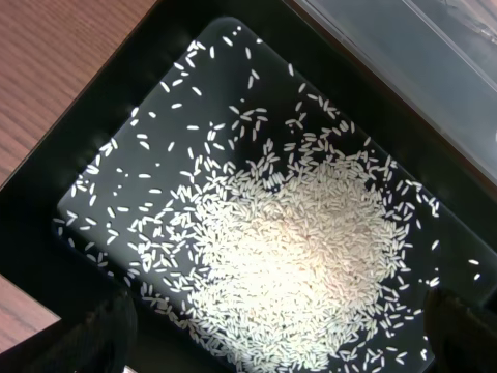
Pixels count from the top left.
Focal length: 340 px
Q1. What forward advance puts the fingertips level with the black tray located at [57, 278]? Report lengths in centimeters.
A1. 7.6 centimeters

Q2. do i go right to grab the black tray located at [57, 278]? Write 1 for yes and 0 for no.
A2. 0

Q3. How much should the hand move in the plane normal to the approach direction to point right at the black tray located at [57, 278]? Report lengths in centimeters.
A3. 12.4 centimeters left, 5.7 centimeters down

